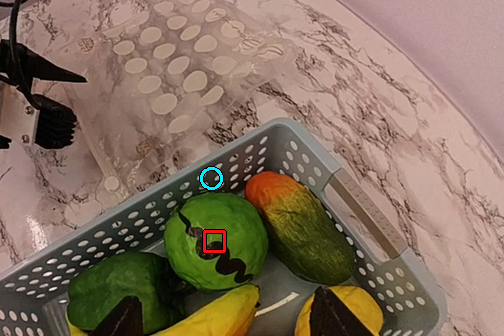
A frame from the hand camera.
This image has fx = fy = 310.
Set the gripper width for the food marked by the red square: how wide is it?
~2.9 in

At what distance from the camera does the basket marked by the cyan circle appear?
~9.8 in

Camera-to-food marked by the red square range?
~8.0 in

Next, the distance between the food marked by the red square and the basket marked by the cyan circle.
~2.4 in

